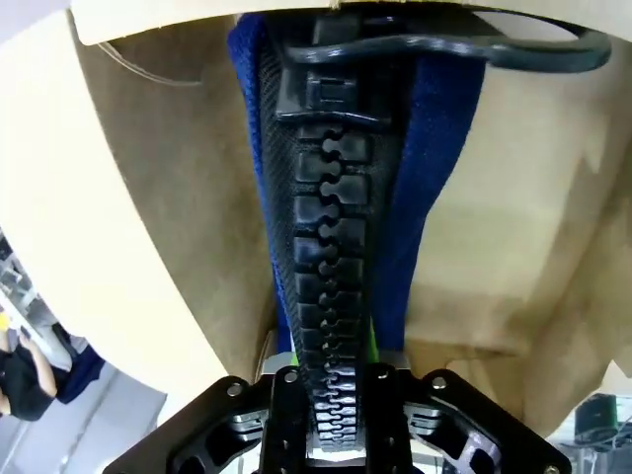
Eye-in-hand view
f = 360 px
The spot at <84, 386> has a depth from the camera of 202 cm.
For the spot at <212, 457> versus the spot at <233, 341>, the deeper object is the spot at <233, 341>.
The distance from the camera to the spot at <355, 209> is 7 cm.
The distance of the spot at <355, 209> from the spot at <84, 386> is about 272 cm.
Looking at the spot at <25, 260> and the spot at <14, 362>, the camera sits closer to the spot at <25, 260>.
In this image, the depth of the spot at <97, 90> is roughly 9 cm.
